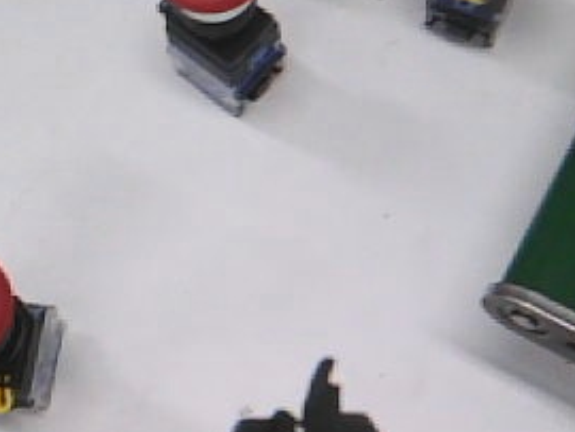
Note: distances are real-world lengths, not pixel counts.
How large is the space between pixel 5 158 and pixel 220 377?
12.2 centimetres

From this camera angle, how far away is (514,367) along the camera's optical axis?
1.202ft

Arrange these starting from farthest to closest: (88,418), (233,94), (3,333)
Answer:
(233,94) → (88,418) → (3,333)

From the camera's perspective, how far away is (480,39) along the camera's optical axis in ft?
1.357

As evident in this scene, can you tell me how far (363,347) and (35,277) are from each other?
124 mm

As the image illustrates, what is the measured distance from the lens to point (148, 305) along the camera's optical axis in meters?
0.381

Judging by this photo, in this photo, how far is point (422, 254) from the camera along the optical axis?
15.08 inches

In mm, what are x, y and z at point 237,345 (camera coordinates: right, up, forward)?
(-18, -47, 374)

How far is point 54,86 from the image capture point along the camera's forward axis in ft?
1.365

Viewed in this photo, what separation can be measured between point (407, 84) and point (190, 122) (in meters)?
0.086

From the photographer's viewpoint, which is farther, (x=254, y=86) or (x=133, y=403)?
(x=254, y=86)

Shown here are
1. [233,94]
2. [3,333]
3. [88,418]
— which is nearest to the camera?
[3,333]

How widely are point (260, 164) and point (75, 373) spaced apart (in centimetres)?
10.4

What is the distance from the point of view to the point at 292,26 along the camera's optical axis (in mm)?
422

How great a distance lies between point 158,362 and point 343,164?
102 mm

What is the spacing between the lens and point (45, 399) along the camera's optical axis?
363mm

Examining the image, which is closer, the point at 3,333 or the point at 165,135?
the point at 3,333

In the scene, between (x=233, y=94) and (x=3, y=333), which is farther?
(x=233, y=94)

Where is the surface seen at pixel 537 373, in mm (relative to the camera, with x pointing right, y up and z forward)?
(88, -55, 365)

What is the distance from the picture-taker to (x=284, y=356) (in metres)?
0.371

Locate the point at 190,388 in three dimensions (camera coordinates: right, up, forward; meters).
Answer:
(-0.034, -0.061, 0.369)

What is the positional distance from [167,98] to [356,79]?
0.246 feet

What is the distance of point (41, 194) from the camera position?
0.399 metres
